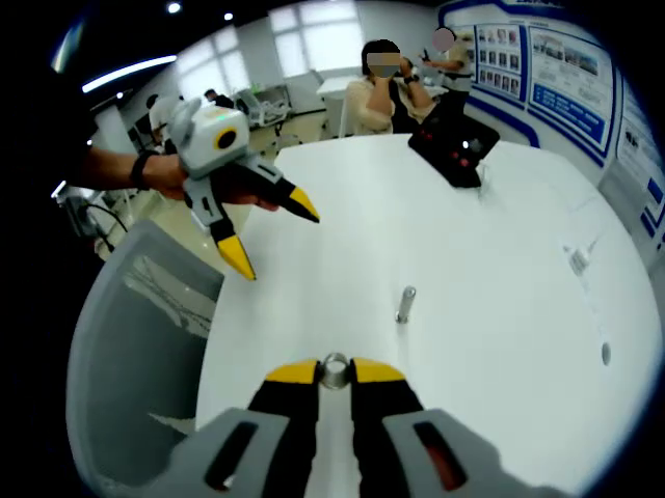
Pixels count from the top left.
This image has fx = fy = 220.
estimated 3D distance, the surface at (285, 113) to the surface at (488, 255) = 255.9 cm
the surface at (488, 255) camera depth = 25.4 cm
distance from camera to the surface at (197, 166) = 16.9 cm
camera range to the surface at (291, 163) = 50.7 cm
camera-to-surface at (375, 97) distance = 66.0 cm
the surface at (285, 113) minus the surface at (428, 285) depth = 180.5 cm
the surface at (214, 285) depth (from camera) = 29.2 cm
